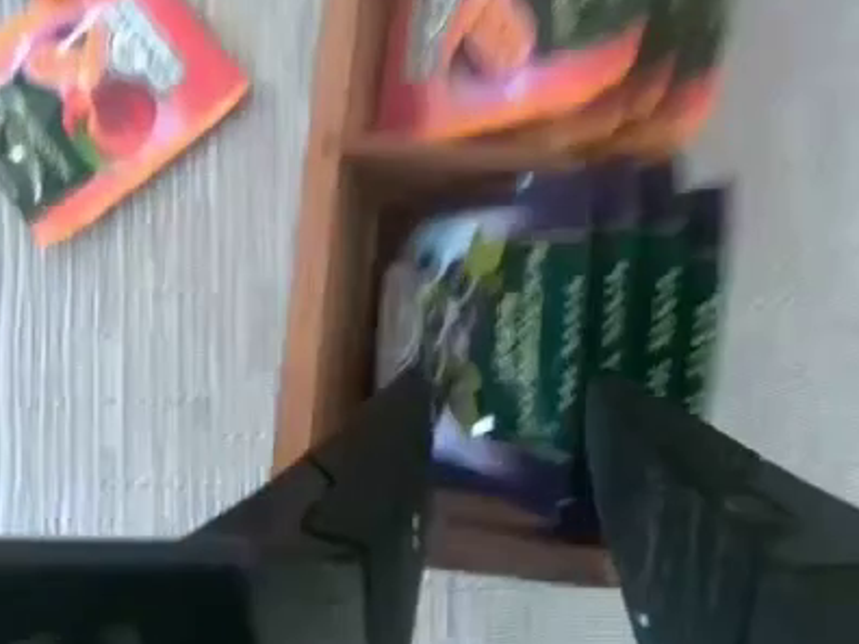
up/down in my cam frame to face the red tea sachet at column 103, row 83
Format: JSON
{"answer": "up"}
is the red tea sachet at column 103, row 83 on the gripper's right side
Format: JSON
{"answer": false}
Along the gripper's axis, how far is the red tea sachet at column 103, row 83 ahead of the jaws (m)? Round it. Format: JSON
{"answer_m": 0.11}
